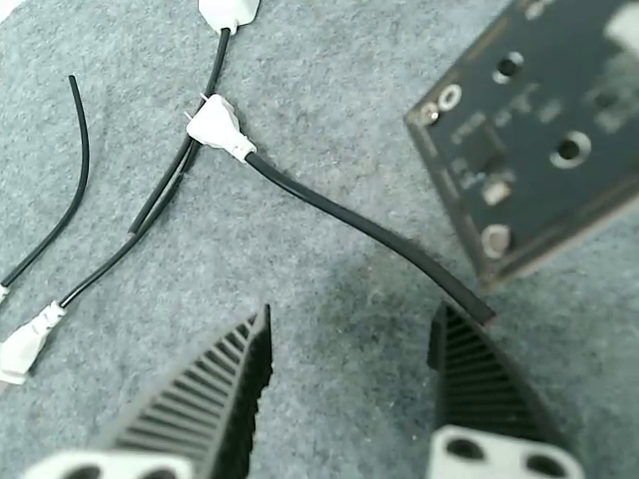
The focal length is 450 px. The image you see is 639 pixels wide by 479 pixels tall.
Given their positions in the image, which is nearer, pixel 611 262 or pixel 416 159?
pixel 611 262

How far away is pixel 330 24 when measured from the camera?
0.197 meters

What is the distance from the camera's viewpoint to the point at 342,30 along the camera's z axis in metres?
0.193

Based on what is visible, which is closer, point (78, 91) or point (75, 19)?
point (78, 91)

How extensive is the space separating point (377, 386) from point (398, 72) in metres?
0.118

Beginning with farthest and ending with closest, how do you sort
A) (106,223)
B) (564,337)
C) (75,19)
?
1. (75,19)
2. (106,223)
3. (564,337)

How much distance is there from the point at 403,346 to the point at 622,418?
6.0 centimetres

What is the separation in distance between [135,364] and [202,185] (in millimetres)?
77

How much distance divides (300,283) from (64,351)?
106 mm

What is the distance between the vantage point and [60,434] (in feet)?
0.573

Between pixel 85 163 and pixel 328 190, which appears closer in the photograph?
pixel 328 190

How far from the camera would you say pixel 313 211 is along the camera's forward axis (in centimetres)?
17.0

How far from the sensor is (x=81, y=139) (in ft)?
0.719

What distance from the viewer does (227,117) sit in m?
0.186

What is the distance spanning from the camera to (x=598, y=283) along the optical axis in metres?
0.132

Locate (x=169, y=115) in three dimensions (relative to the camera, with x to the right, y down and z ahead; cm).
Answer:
(-7.0, -6.0, 21.4)

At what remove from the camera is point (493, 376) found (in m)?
0.093

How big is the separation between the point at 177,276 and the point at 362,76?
0.110 meters

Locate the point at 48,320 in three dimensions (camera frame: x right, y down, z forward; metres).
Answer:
(-0.109, 0.032, 0.184)

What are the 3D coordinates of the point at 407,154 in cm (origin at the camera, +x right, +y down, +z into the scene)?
(3.3, -3.2, 16.5)

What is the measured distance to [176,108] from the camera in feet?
0.701

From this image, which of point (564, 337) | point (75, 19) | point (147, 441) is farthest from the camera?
point (75, 19)
